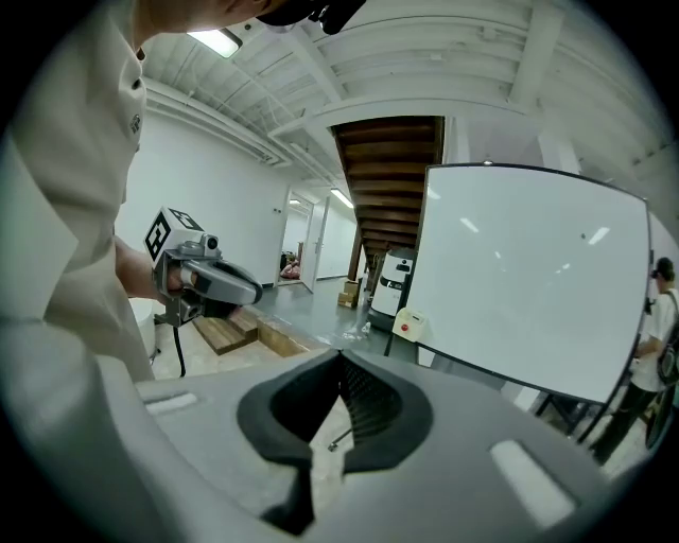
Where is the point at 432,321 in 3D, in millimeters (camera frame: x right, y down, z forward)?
(426, 234, 663)

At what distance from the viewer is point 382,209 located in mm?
2617

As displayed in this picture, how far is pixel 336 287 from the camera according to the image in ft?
13.020

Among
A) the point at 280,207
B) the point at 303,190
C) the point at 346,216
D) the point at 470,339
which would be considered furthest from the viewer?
the point at 346,216

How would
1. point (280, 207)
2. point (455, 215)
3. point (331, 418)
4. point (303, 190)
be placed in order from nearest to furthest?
point (455, 215)
point (331, 418)
point (280, 207)
point (303, 190)

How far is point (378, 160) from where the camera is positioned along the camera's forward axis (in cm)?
190.1

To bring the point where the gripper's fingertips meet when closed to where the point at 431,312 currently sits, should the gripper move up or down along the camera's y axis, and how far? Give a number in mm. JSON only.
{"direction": "down", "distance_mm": 137}

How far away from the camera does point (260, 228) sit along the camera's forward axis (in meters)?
2.564

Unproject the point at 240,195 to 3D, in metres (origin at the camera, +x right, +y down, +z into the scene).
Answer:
(-1.533, -1.164, 2.102)

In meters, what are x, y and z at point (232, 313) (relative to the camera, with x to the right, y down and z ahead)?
(-0.164, 0.065, 0.215)

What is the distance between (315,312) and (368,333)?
823 millimetres

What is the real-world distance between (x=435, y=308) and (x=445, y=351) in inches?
8.12

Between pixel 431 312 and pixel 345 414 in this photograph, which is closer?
pixel 431 312

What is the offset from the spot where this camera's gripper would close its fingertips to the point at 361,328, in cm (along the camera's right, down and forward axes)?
(28.0, 68.2, 188.1)

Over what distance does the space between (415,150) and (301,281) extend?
3321mm

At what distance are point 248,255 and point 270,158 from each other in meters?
1.651

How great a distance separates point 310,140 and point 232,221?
1.674 meters

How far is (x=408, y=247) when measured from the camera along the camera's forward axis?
2978mm

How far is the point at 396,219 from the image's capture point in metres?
2.529

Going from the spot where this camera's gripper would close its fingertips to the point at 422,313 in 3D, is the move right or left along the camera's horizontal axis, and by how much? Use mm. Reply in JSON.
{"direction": "right", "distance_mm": 399}

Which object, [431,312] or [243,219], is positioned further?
[243,219]

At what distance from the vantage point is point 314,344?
1.454 metres

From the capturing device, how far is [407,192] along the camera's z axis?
7.053 ft

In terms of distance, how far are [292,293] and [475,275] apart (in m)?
2.816

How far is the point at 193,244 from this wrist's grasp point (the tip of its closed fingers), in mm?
232

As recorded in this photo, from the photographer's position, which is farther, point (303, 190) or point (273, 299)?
point (303, 190)

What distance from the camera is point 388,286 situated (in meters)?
1.920
